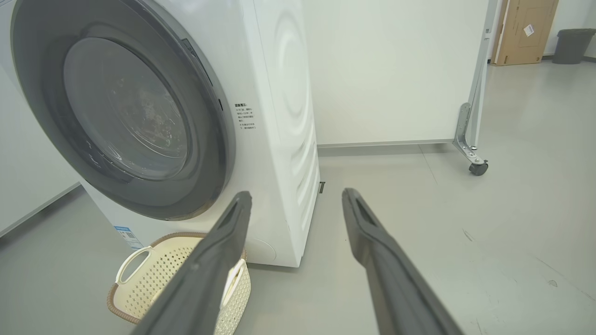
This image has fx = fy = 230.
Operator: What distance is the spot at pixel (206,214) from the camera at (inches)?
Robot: 22.5 inches
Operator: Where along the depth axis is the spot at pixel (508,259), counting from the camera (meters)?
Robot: 0.569 meters
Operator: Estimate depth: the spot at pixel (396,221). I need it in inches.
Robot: 29.1 inches
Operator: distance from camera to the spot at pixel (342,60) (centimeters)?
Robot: 91.1 centimeters
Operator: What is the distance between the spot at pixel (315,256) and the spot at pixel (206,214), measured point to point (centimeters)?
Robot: 32.5 centimeters
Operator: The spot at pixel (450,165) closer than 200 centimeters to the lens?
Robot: yes
